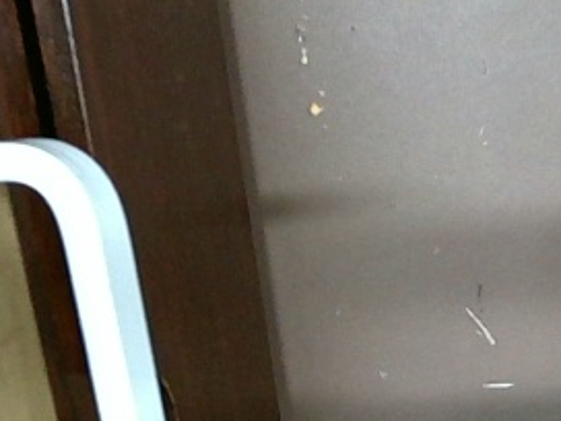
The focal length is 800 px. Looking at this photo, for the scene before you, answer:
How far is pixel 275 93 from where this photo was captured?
0.299 m

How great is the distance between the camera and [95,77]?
7.94 inches

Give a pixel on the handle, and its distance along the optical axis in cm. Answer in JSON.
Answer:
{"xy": [118, 395], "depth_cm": 15.6}

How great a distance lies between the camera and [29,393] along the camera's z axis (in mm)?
171

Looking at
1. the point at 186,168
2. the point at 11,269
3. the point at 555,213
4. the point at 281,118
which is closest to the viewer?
the point at 11,269

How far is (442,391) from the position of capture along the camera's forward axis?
300mm

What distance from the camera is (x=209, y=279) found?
260 millimetres

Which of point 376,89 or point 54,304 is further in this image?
point 376,89

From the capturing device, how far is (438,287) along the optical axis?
0.293m

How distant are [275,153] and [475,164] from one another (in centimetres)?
7.4

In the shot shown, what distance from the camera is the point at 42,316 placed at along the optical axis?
0.584 feet

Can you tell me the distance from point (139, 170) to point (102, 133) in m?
0.021

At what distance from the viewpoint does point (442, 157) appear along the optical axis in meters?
0.284

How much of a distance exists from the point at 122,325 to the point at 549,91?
179mm

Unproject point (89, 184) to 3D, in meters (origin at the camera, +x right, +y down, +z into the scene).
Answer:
(-0.035, -0.005, 0.153)

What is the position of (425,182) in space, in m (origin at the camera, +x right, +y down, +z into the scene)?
(0.053, -0.010, 0.288)

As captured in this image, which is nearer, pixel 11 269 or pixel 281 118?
pixel 11 269
